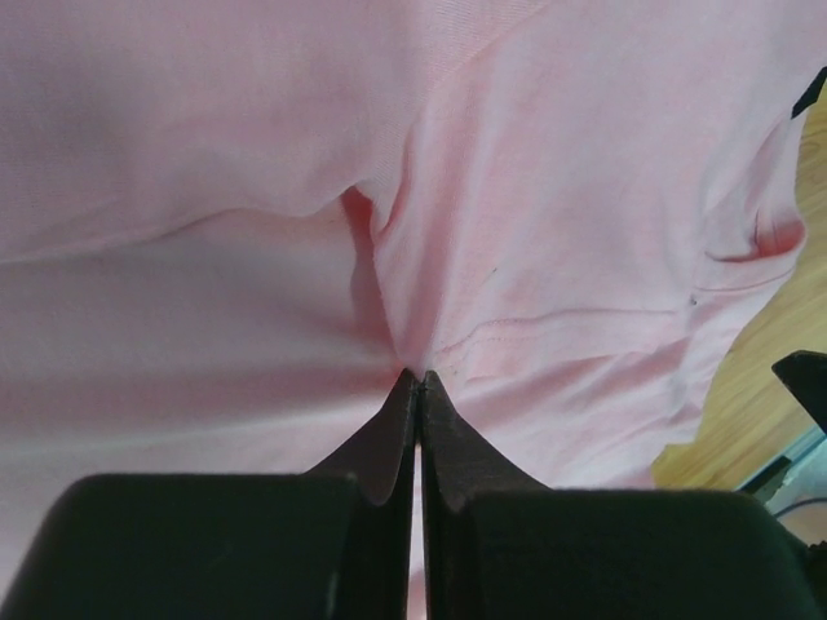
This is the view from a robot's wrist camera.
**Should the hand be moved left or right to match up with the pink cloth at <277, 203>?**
Left

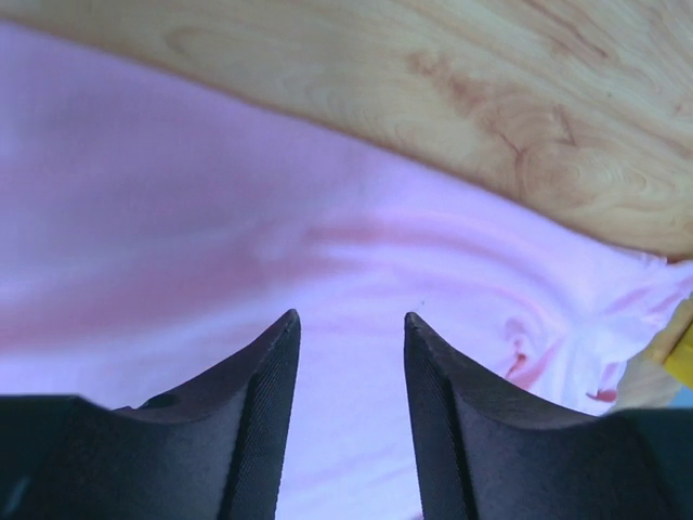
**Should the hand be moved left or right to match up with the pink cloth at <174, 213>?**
Left

